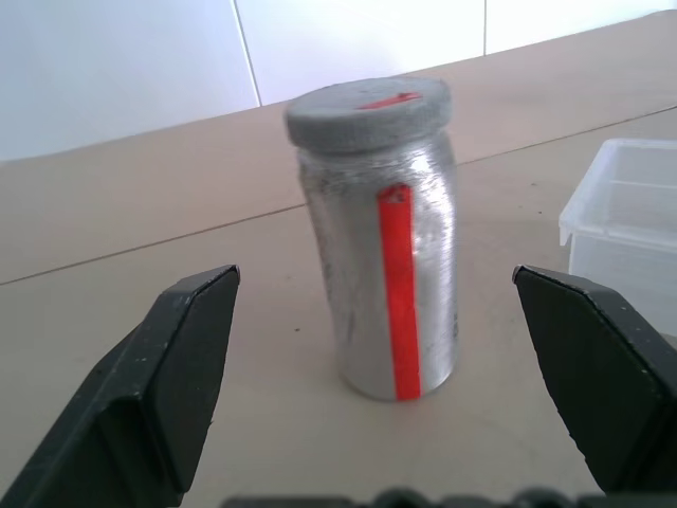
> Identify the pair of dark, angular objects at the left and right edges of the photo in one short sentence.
They are the jaws of a gripper.
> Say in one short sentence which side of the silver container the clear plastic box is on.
The clear plastic box is to the right of the silver container.
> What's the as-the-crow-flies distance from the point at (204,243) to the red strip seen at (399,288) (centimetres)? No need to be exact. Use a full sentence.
The vector from the point at (204,243) to the red strip seen at (399,288) has a length of 20 centimetres.
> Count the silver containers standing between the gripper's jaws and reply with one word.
One
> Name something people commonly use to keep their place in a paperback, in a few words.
A bookmark
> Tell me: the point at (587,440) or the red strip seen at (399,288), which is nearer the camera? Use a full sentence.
Between the point at (587,440) and the red strip seen at (399,288), the one closer to the camera is the point at (587,440).
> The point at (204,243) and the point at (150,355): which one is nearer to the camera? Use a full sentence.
Between the point at (150,355) and the point at (204,243), the nearer to the camera turns out to be the point at (150,355).
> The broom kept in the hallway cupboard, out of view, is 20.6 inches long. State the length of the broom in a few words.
20.6 inches
